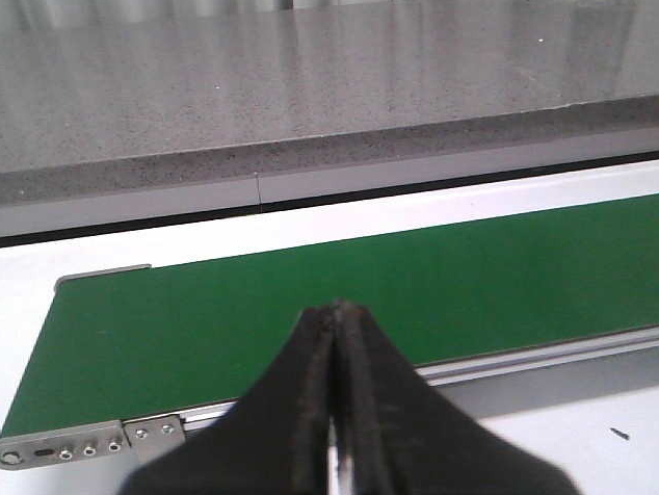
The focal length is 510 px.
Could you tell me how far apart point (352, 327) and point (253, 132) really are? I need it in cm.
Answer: Around 51.0 cm.
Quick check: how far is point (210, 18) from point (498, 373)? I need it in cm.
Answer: Around 93.4 cm.
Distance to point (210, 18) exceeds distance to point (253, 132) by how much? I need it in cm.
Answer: Around 43.9 cm.
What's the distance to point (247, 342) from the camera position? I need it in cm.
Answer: Around 37.0 cm.
